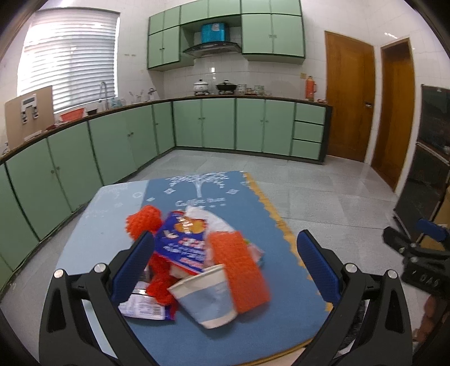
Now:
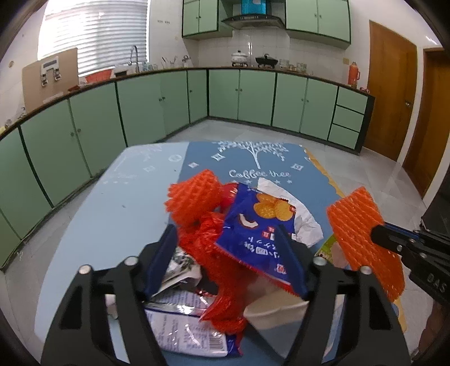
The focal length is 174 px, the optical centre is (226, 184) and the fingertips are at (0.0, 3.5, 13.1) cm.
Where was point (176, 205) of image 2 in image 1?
[131, 228]
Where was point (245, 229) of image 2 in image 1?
[167, 239]
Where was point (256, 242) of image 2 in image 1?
[173, 246]
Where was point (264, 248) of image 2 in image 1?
[178, 249]
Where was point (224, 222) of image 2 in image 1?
[155, 236]
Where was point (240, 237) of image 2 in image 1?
[163, 244]
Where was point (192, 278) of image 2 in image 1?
[143, 272]
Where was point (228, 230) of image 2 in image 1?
[156, 240]
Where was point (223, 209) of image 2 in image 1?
[159, 229]
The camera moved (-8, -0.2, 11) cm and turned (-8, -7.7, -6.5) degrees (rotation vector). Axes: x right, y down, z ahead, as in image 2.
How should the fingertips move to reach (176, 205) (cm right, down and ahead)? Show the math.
Same point in image 1: (131, 228)
Lens distortion: too large to triangulate
Depth ≈ 17.9 cm
Right of the camera ≈ -5.3 cm
Down from the camera ≈ 2.2 cm
Offset = (right, down, depth) - fingertips = (-5.3, 2.2, 17.9) - (0.0, 3.5, 13.1) = (-5.3, -1.3, 4.8) cm
Would closing now pinch that exact spot? no
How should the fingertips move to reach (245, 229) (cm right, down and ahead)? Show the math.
Same point in image 1: (167, 239)
Lens distortion: too large to triangulate
Depth ≈ 15.8 cm
Right of the camera = (x - centre x) * depth / focal length = (245 - 226) * 15.8 / 174 = 1.7 cm
Down from the camera = (y - centre y) * depth / focal length = (229 - 184) * 15.8 / 174 = 4.1 cm
Offset = (right, down, depth) - fingertips = (1.7, 4.1, 15.8) - (0.0, 3.5, 13.1) = (1.7, 0.6, 2.7) cm
Would closing now pinch that exact spot? no
